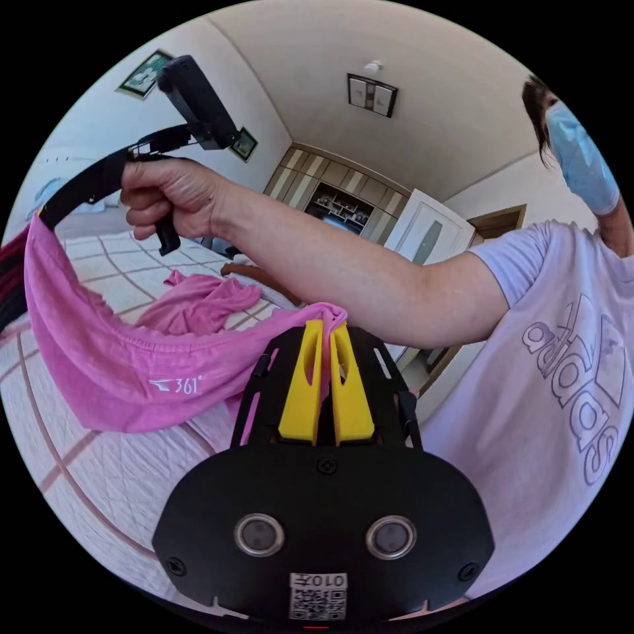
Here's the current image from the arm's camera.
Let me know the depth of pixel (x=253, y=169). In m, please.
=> 2.65 meters
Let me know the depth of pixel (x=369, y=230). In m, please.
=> 3.60 meters
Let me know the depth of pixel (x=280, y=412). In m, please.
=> 0.07 meters
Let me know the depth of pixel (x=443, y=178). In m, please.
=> 2.05 meters
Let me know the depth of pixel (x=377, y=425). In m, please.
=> 0.06 meters
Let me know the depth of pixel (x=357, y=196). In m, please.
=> 3.35 meters
